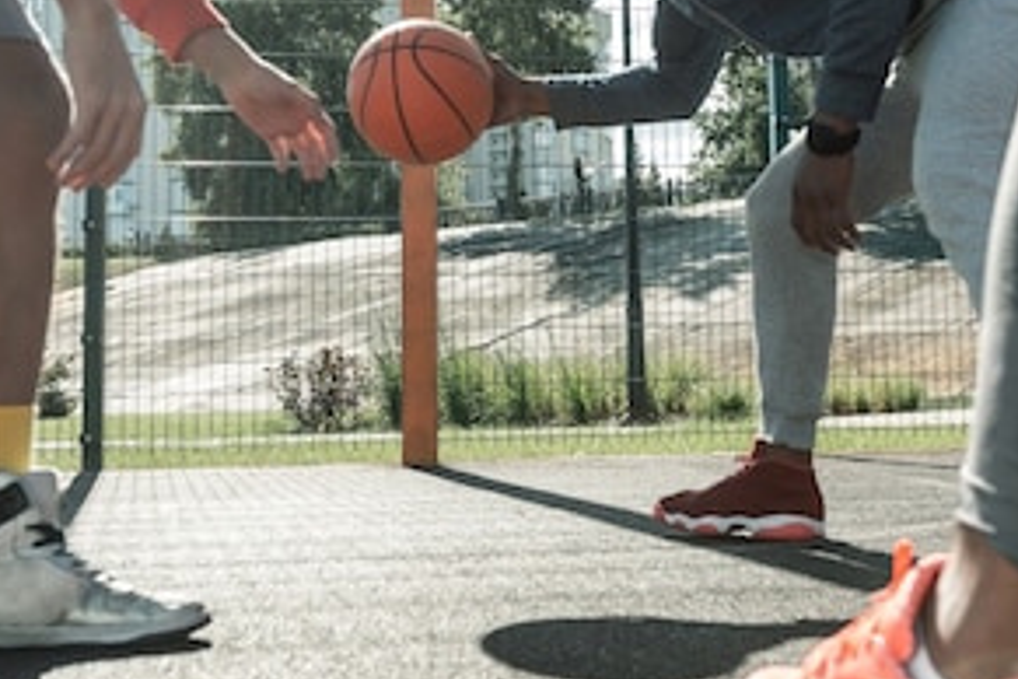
How much is the distance from the basketball at column 421, row 92 to the white and gray sneaker at column 29, row 579? A rough figure will do. Use a full sentence.
The white and gray sneaker at column 29, row 579 lies at a distance from the basketball at column 421, row 92 of about 130 centimetres.
How far into the scene is the white and gray sneaker at column 29, row 579, counting from the camera? A rough figure will do. Use a full sentence.
The estimated depth of the white and gray sneaker at column 29, row 579 from the camera is 176 centimetres.
Estimate how far from the lens the basketball at column 421, row 92 is. A rough figure will do. Use a full sentence.
The basketball at column 421, row 92 appears at a camera distance of 290 centimetres.
When you look at this picture and think about how far things are from the camera, which would you say is nearer, the spot at column 998, row 652 or the spot at column 785, row 1? Use a full sentence.
Of the spot at column 998, row 652 and the spot at column 785, row 1, the shallower in depth is the spot at column 998, row 652.
closest to cam between the spot at column 89, row 638 and the spot at column 428, row 89? Use a full sentence.
Between the spot at column 428, row 89 and the spot at column 89, row 638, the nearer to the camera turns out to be the spot at column 89, row 638.
